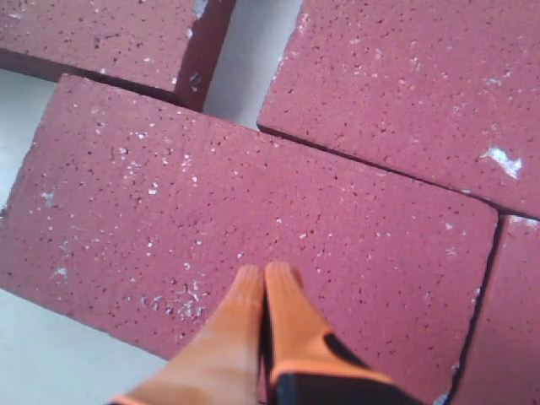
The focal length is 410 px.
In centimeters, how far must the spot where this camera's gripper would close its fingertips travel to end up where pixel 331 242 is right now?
8.2

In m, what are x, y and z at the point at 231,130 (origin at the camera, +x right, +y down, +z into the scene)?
(-0.019, -0.028, 0.211)

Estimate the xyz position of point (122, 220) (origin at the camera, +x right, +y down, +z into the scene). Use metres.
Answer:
(-0.074, 0.018, 0.211)

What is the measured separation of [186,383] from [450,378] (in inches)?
6.23

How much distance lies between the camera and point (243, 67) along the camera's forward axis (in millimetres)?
269

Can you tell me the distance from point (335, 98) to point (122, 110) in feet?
0.365

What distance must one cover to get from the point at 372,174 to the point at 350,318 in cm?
6.8

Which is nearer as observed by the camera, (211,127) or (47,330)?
(211,127)

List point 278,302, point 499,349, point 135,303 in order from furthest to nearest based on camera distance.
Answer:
point 135,303 > point 499,349 > point 278,302

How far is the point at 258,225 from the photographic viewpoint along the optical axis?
0.662ft

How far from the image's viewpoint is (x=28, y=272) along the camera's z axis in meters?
0.211

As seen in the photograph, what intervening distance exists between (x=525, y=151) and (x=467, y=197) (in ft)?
0.109

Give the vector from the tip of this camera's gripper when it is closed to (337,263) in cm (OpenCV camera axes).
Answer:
(3.2, 0.5, 7.4)

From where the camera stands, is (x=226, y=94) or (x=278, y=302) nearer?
(x=278, y=302)

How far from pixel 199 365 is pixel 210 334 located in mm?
11

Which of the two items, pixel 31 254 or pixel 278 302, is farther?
pixel 31 254

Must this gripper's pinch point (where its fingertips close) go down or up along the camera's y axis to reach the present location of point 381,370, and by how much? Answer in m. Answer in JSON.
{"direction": "down", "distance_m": 0.050}

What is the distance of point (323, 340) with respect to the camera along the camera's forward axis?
0.256 feet

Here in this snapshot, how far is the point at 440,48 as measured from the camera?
0.205 meters

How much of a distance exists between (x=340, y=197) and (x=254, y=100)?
9.8 centimetres

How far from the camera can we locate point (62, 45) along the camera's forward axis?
0.233 metres

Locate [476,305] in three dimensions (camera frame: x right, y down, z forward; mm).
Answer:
(93, 54, 188)

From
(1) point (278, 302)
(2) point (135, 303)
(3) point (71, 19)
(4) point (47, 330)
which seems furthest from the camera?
(4) point (47, 330)

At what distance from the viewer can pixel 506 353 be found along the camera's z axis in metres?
0.179

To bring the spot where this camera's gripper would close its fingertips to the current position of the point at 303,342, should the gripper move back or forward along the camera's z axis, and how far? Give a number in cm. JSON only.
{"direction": "back", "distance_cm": 4.3}

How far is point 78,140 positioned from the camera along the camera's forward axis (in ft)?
0.725

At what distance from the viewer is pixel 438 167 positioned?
19.6 centimetres
